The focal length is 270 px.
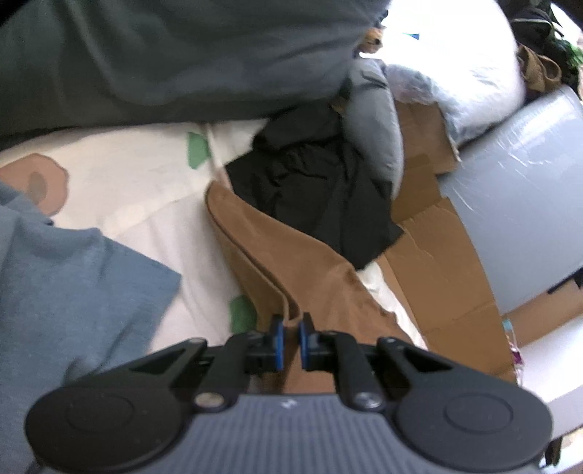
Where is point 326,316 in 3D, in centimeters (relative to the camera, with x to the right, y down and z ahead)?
(4.1, 7.4, 30.2)

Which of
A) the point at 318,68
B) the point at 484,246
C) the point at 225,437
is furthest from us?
the point at 484,246

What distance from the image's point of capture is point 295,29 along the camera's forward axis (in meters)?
0.231

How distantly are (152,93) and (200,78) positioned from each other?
52 mm

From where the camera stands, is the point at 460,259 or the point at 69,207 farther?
the point at 460,259

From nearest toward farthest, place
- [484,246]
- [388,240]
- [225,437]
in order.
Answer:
[225,437] < [388,240] < [484,246]

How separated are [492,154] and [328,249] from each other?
522 millimetres

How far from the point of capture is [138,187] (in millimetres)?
217

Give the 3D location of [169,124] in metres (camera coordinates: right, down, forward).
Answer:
(-0.143, -0.150, 0.272)

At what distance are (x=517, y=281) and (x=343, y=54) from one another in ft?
2.110

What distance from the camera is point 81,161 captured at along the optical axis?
0.183 m

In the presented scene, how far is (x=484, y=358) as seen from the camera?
0.533 metres

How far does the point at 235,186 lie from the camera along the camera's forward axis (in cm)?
29.6

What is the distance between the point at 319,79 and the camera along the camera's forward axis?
30.8 centimetres

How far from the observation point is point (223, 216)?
0.253m

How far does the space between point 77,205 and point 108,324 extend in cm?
11.1

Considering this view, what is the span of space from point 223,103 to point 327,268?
9.18 inches

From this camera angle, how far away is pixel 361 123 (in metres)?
0.359

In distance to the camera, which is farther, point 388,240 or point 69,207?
point 388,240

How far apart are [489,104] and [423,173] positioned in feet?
0.793

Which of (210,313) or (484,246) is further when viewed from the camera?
(484,246)

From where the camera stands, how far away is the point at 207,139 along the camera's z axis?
11.97 inches

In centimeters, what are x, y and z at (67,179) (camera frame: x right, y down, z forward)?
(-19.4, -6.3, 17.0)
